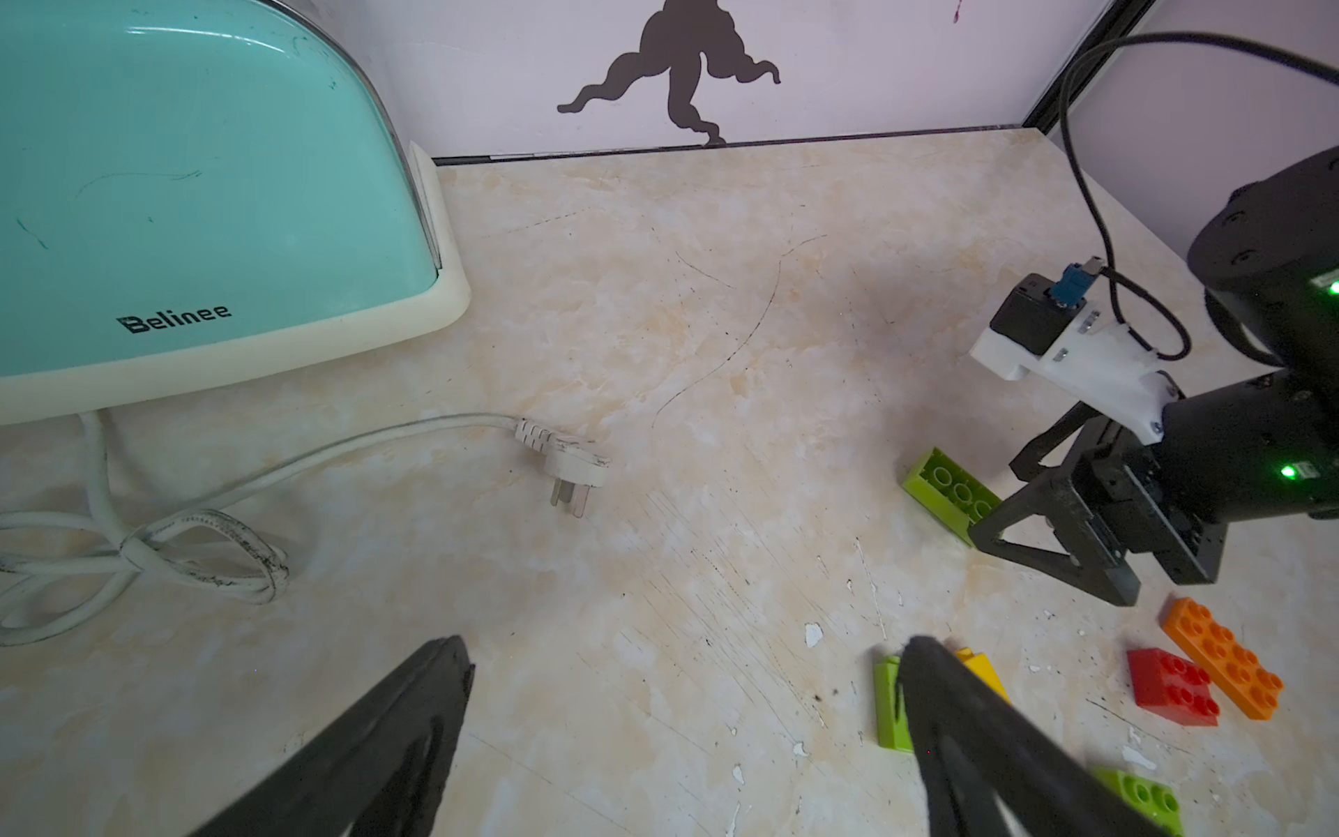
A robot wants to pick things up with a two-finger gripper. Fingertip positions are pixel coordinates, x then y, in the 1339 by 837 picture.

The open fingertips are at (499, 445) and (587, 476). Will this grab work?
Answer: No

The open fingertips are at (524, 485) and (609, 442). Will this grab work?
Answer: Yes

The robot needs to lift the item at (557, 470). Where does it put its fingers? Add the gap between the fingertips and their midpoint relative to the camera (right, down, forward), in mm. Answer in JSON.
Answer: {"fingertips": [[515, 462], [553, 424]], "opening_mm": 34, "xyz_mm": [-89, 25, 298]}

